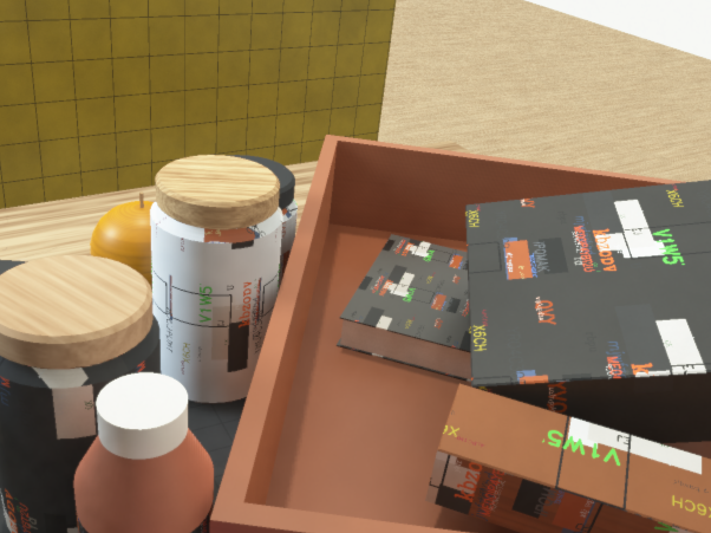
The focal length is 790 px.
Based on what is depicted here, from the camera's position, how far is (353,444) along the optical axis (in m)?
0.418

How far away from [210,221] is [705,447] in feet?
1.007

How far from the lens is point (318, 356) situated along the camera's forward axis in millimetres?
485

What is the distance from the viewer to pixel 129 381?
10.75 inches

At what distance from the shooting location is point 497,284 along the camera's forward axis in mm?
434

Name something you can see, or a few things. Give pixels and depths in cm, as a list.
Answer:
- box (644, 314): 39.0 cm
- jar (57, 379): 28.9 cm
- bottle (144, 517): 26.1 cm

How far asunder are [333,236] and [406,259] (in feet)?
0.286

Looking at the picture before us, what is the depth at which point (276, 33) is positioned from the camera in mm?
843

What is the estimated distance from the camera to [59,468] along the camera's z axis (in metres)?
0.307

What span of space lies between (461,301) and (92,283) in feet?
0.881

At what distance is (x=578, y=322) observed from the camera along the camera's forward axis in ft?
1.294

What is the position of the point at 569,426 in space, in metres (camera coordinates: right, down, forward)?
(0.097, 0.072, 0.355)

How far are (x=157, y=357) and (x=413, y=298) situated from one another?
0.750 ft

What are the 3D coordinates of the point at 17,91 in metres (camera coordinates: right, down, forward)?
(-0.306, -0.158, 0.717)

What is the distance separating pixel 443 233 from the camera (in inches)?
25.37
